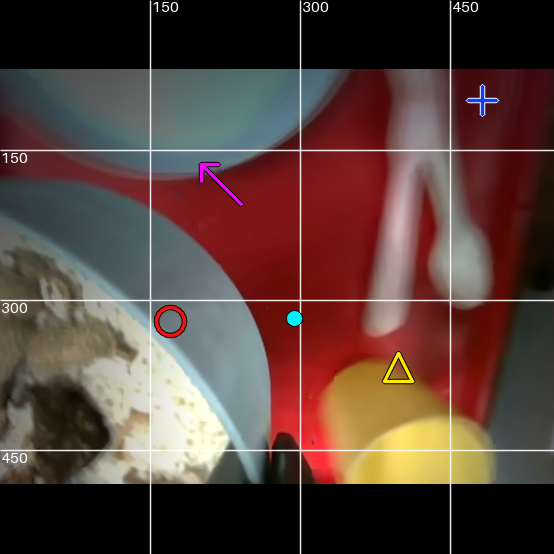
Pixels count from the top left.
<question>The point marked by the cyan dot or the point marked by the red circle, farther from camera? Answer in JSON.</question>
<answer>{"answer": "point marked by the cyan dot"}</answer>
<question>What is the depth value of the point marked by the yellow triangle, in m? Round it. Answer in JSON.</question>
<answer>{"answer_m": 0.30}</answer>
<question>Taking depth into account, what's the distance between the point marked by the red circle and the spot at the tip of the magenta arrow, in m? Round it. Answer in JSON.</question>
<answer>{"answer_m": 0.17}</answer>
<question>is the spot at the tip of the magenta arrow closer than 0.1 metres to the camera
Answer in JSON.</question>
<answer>{"answer": false}</answer>
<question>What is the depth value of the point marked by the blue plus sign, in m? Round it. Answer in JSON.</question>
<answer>{"answer_m": 0.26}</answer>
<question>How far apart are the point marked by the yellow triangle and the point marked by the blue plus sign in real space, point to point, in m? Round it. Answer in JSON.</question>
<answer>{"answer_m": 0.17}</answer>
